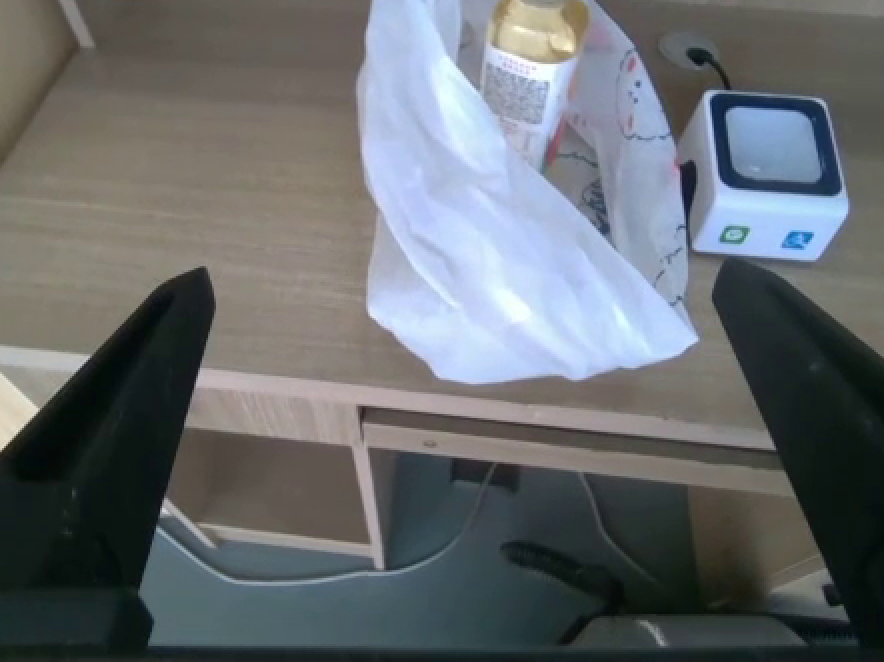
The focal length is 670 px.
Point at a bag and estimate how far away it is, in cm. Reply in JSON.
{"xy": [531, 273], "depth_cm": 39.0}
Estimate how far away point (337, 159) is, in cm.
54.9
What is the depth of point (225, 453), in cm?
102.3
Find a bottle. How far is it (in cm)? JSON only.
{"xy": [541, 21], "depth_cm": 41.4}
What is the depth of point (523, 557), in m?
1.054
